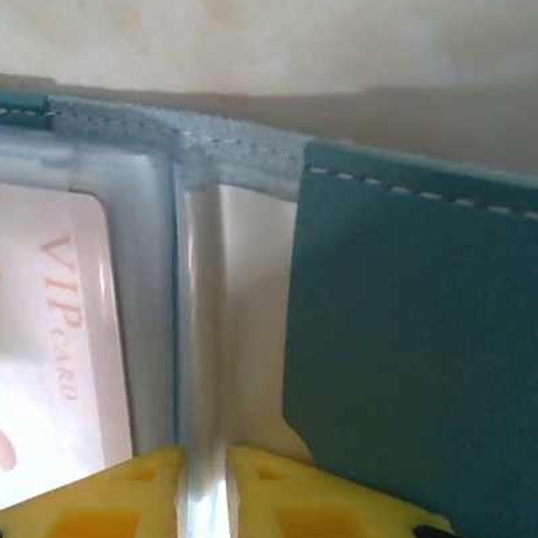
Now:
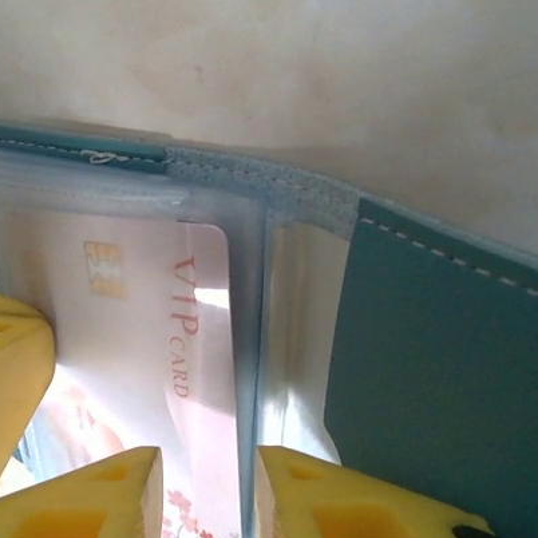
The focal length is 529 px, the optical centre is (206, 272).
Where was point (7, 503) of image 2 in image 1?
on the gripper
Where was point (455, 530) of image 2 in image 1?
on the gripper
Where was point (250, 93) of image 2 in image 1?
[143, 18]
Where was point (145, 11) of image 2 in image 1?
out of view
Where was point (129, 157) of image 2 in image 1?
[7, 109]
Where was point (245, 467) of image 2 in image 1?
hidden
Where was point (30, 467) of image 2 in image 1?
out of view
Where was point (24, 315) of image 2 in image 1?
out of view
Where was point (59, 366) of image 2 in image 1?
out of view
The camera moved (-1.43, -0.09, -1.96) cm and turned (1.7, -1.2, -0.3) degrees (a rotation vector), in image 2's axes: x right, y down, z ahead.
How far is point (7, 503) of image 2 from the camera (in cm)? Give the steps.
Match in image 1: it moves with the camera, so can't triangulate
Depth ~ 6.9 cm
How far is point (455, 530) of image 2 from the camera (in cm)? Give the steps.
Match in image 1: it moves with the camera, so can't triangulate
Depth ~ 6.2 cm
